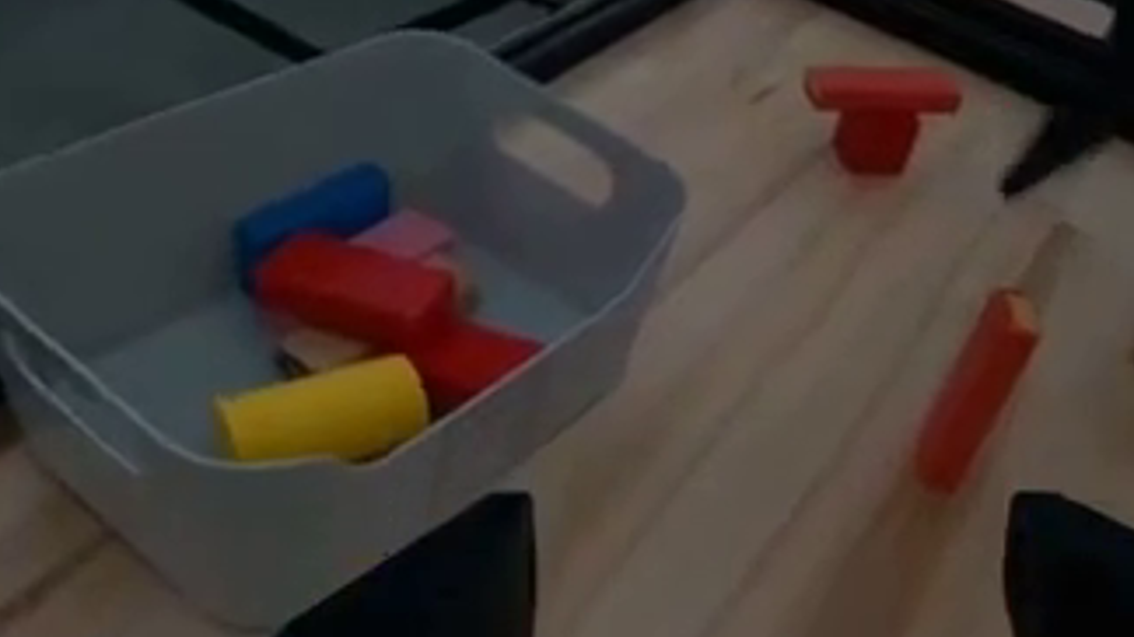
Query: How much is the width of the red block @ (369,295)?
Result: About 33 mm.
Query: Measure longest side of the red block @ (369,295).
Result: About 67 mm.
